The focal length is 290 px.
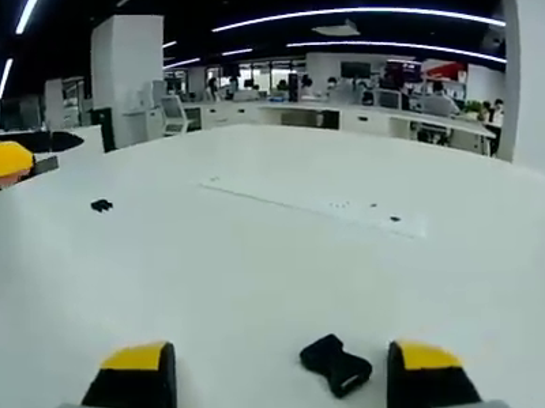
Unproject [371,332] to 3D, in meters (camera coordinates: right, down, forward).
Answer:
(0.051, 0.066, 0.132)

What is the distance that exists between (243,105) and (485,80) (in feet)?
14.71

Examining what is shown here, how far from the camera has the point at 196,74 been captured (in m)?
5.20

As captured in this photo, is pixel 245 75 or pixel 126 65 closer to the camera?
pixel 126 65

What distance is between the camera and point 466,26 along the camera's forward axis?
3.35 meters

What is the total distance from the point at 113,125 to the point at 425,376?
510.9 cm

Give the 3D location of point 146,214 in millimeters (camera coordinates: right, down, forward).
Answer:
(-132, 9, 281)

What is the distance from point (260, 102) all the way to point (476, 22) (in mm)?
3883

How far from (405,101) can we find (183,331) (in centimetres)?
477.3

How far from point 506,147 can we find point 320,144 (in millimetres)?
2382

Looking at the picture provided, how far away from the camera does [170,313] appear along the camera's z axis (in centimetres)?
14.9

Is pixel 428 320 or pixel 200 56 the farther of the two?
pixel 200 56

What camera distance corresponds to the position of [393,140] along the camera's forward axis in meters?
0.73

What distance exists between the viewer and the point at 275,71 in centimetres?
505.3

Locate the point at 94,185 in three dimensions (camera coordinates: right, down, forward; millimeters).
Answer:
(-282, -34, 396)

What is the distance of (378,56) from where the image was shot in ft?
15.31

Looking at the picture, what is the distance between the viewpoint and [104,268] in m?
0.19

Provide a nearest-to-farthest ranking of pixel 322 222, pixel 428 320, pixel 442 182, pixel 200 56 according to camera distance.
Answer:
pixel 428 320
pixel 322 222
pixel 442 182
pixel 200 56

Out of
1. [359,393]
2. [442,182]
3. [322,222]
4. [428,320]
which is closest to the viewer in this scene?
[359,393]

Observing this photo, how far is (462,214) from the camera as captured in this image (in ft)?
0.88

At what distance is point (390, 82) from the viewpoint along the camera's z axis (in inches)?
181.75

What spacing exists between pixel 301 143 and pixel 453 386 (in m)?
0.60

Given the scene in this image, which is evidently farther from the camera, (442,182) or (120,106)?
(120,106)
